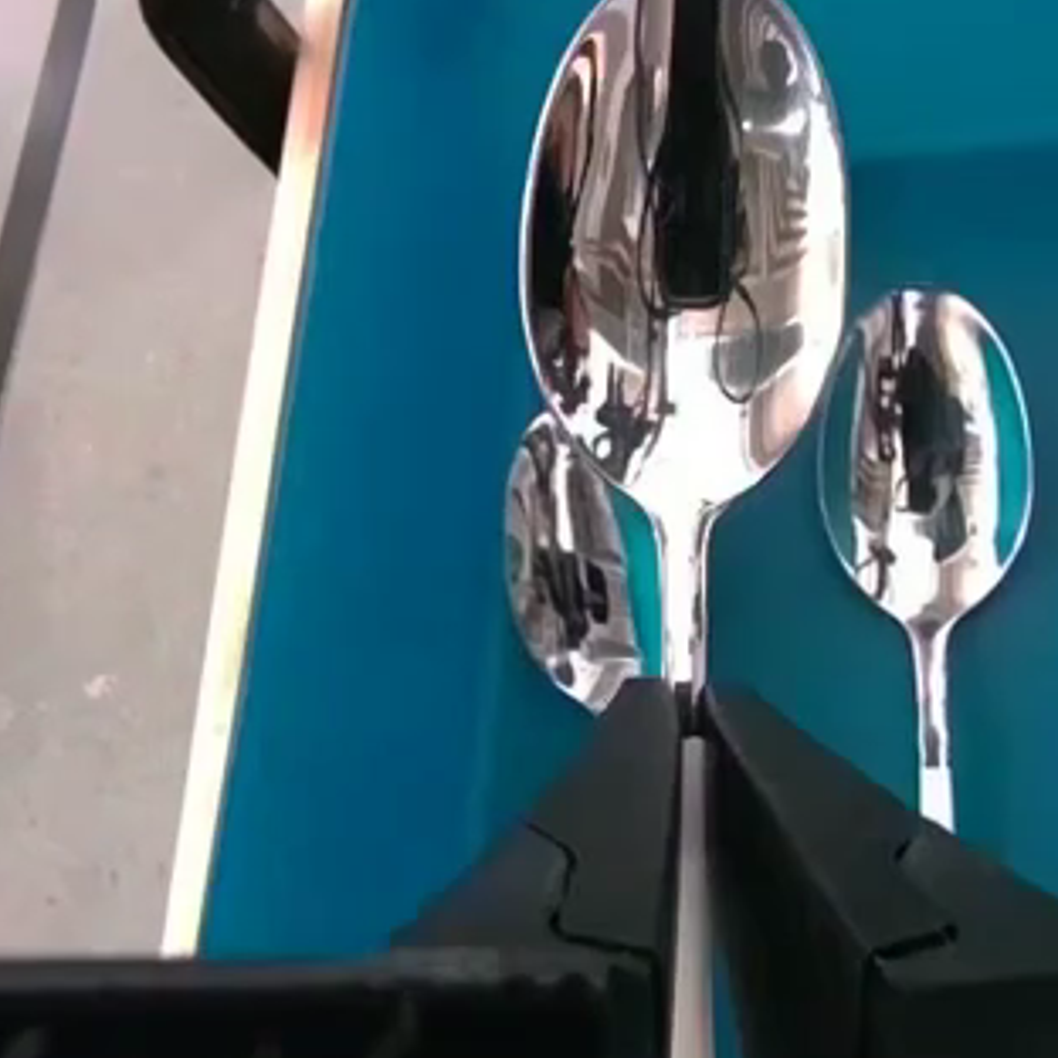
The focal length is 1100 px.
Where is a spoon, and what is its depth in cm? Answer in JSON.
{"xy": [924, 428], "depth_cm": 16.9}
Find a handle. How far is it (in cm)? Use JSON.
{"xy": [191, 15], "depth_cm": 25.2}
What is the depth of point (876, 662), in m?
0.183
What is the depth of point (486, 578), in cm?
20.2
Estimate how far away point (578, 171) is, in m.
0.115
